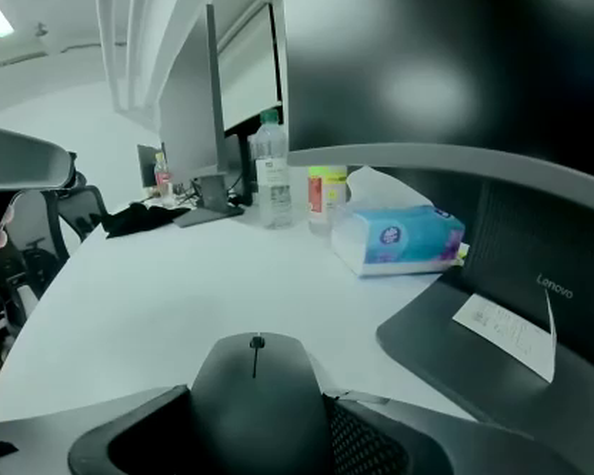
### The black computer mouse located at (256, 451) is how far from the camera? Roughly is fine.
About 55 mm.

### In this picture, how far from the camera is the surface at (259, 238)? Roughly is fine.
About 367 mm.

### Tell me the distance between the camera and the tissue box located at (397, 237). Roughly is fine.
About 213 mm.

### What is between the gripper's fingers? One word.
Mouse

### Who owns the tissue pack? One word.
Unknown

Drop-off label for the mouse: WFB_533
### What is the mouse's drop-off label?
WFB_533

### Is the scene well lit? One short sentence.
Yes, the desk is brightly lit.

